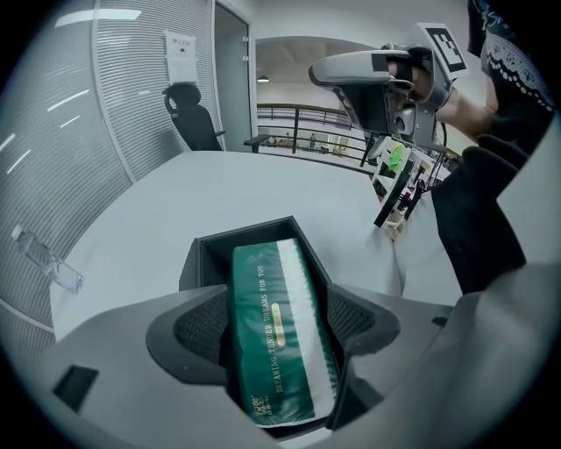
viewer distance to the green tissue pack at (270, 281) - 11 centimetres.
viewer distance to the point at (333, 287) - 8 centimetres.
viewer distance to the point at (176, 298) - 5 centimetres.
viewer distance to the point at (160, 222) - 28 centimetres.
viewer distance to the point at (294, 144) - 221 centimetres.
